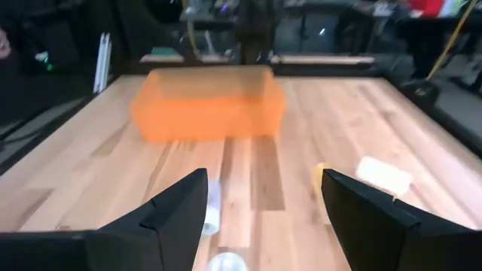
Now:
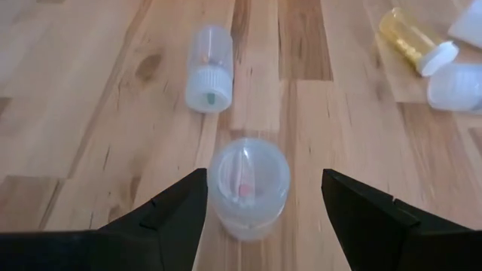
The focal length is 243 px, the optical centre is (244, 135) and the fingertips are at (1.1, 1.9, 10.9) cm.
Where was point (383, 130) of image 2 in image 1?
[316, 245]
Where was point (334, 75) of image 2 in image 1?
[286, 206]
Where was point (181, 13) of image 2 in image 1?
[187, 162]
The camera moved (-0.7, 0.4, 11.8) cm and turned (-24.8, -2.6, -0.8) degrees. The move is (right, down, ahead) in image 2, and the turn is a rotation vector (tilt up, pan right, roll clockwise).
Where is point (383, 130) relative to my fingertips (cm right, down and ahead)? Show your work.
In image 1: (316, 245)
Lens distortion: small
With the camera's turn undone = (316, 245) rotated by (24.8, 2.6, 0.8) degrees = (320, 135)
Parallax in x = 320 - 383 = -63 px
Pixels from centre = 320 - 244 = 76 px
Depth = (focal length * move right - pixels from centre * move ahead) / parallax = (243 * (-0.7) - 76 * 11.8) / (-63) = (-170.1 - 896.8) / (-63) = -1066.9 / (-63) = 16.9 cm
Right of the camera = (x - centre x) * depth / focal length = (383 - 244) * 16.9 / 243 = 9.7 cm
Down from the camera = (y - centre y) * depth / focal length = (130 - 135) * 16.9 / 243 = -0.3 cm
Offset = (right, down, depth) - fingertips = (9.7, -0.3, 16.9) - (1.1, 1.9, 10.9) = (8.6, -2.2, 6.0) cm
Is that point where the fingertips would close? no
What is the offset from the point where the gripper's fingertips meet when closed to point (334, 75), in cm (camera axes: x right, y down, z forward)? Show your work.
In image 1: (286, 206)
Lens distortion: small
With the camera's turn undone = (286, 206) rotated by (24.8, 2.6, 0.8) degrees = (296, 99)
Parallax in x = 296 - 334 = -38 px
Pixels from centre = 296 - 244 = 52 px
Depth = (focal length * move right - pixels from centre * move ahead) / parallax = (243 * (-0.7) - 52 * 11.8) / (-38) = (-170.1 - 613.6) / (-38) = -783.7 / (-38) = 20.6 cm
Right of the camera = (x - centre x) * depth / focal length = (334 - 244) * 20.6 / 243 = 7.6 cm
Down from the camera = (y - centre y) * depth / focal length = (75 - 135) * 20.6 / 243 = -5.1 cm
Offset = (right, down, depth) - fingertips = (7.6, -5.1, 20.6) - (1.1, 1.9, 10.9) = (6.5, -7.0, 9.7) cm
Is that point where the fingertips would close? no
